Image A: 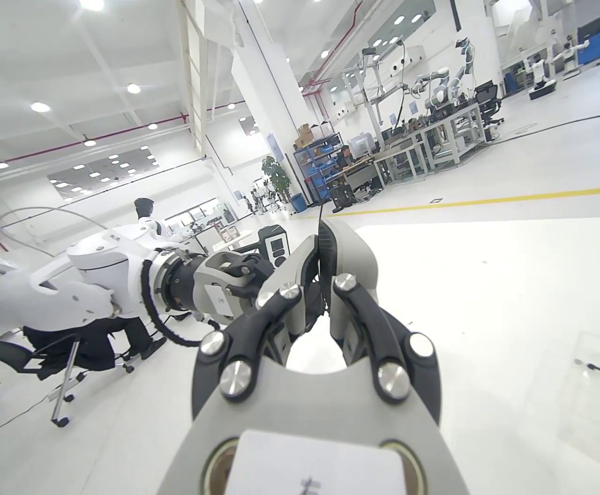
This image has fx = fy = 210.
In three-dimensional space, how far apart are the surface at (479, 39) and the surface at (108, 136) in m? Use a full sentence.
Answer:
The actual distance between the surface at (479, 39) and the surface at (108, 136) is close to 10.01 m.
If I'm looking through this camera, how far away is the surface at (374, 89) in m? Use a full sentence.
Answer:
Judging by eye, the surface at (374, 89) is 4.12 m from the camera.
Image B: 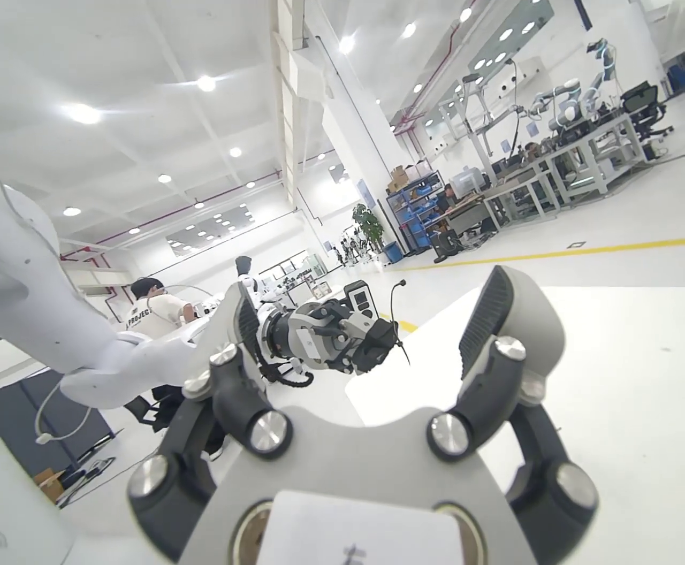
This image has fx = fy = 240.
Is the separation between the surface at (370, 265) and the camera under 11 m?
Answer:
yes
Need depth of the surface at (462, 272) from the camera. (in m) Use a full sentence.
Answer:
From the lens, the surface at (462, 272) is about 3.13 m away.
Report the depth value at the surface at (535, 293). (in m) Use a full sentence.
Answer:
The estimated depth of the surface at (535, 293) from the camera is 0.08 m.
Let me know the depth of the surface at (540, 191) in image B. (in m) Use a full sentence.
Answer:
The surface at (540, 191) in image B has a depth from the camera of 3.61 m.
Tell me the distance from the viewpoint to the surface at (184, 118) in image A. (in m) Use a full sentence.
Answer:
In camera coordinates, the surface at (184, 118) in image A has a depth of 6.97 m.
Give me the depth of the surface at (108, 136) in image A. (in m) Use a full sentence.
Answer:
The scene depth at the surface at (108, 136) in image A is 5.86 m.
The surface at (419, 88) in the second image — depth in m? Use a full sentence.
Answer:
Along the camera's viewing axis, the surface at (419, 88) in the second image is 6.84 m out.
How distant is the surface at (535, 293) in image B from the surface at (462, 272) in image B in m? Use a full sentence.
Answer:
As the crow flies, the surface at (462, 272) in image B to the surface at (535, 293) in image B is 3.30 m.
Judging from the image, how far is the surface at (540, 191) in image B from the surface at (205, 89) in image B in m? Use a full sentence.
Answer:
The surface at (205, 89) in image B lies at a distance from the surface at (540, 191) in image B of about 6.38 m.
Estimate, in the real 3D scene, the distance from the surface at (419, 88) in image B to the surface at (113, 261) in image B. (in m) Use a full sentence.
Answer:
As the crow flies, the surface at (419, 88) in image B to the surface at (113, 261) in image B is 9.38 m.
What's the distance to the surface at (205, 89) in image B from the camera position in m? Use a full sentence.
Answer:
Looking through the camera, the surface at (205, 89) in image B is about 4.74 m away.
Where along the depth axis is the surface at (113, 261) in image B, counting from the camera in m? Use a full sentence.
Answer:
The distance from the camera to the surface at (113, 261) in image B is 5.99 m.
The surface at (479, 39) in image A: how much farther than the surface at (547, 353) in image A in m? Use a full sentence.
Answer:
From the camera, the surface at (479, 39) in image A is more distant than the surface at (547, 353) in image A by 4.79 m.
